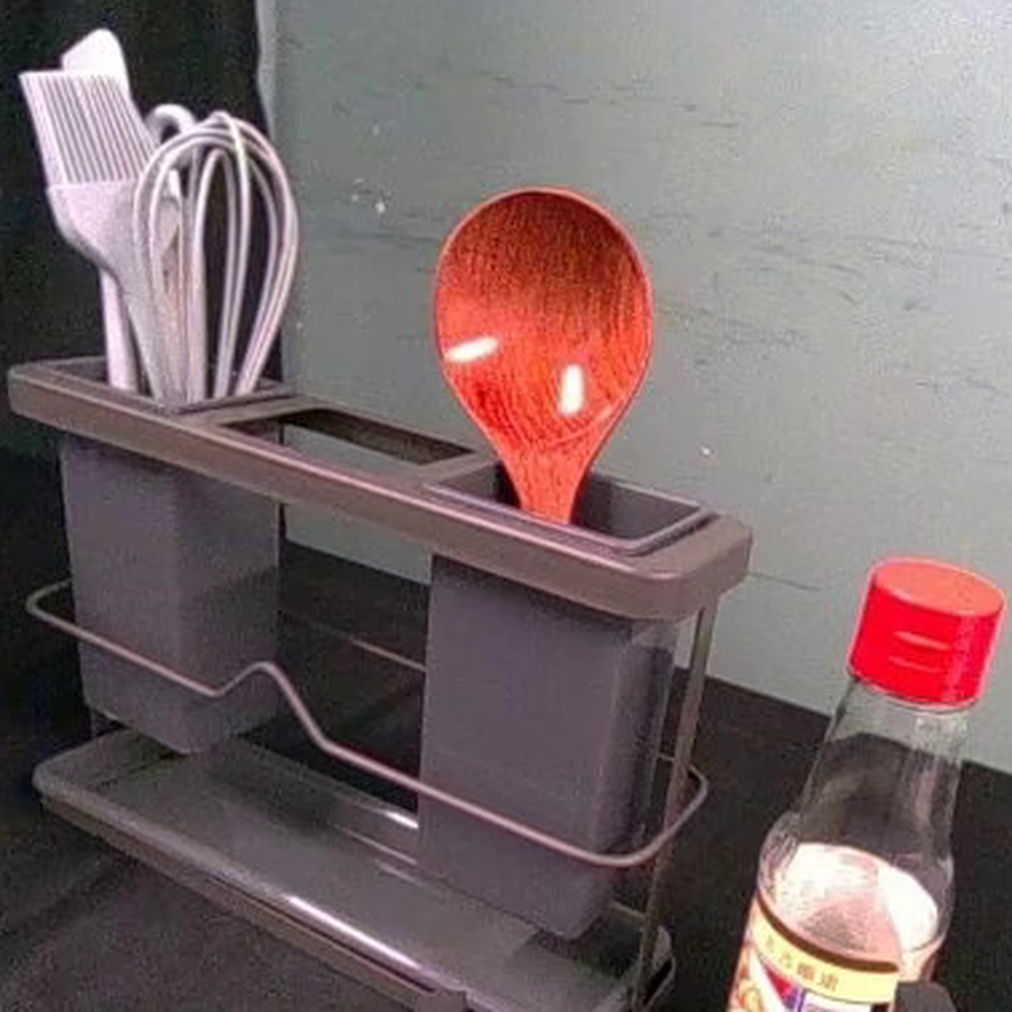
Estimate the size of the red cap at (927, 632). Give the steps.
Real size ≈ 2.7 cm
Opposite edges: (863, 615), (992, 650)
Apparent size = sqrt((992 - 863)^2 + (650 - 615)^2) = 134 px
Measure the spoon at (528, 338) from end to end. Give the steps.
Real size ≈ 6.5 cm
Opposite edges: (483, 430), (594, 207)
Apparent size = sqrt((594 - 483)^2 + (430 - 207)^2) = 249 px
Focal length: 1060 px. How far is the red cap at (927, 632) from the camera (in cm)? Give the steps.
Depth = focal length * real size / apparent size = 1060 * 2.7 / 134 = 21.4 cm
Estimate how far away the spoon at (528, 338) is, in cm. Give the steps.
Depth = focal length * real size / apparent size = 1060 * 6.5 / 249 = 27.7 cm
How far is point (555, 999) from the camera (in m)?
0.31
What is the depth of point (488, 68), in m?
0.81
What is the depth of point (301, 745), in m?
0.46
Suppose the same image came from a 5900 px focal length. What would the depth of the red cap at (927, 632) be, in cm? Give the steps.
Depth = focal length * real size / apparent size = 5900 * 2.7 / 134 = 118.9 cm
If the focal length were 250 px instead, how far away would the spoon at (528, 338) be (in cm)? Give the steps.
Depth = focal length * real size / apparent size = 250 * 6.5 / 249 = 6.5 cm
